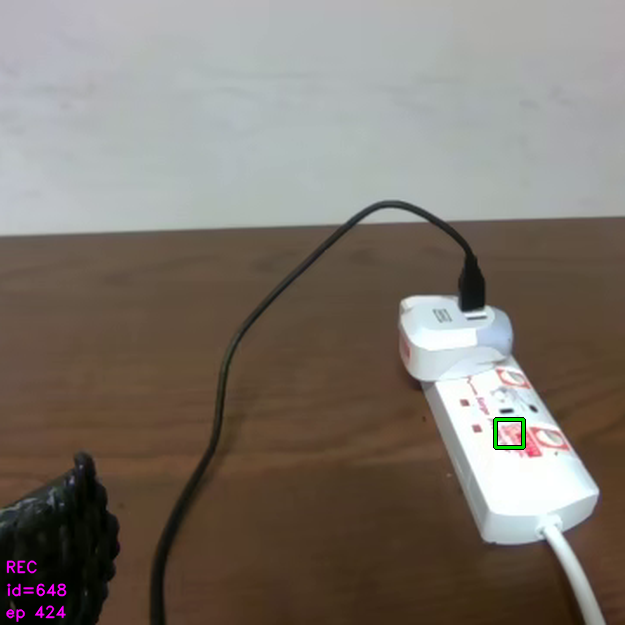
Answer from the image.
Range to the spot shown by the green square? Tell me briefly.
31.1 centimeters, roughly.
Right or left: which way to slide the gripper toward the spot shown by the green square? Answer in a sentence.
For the spot shown by the green square, it's right.
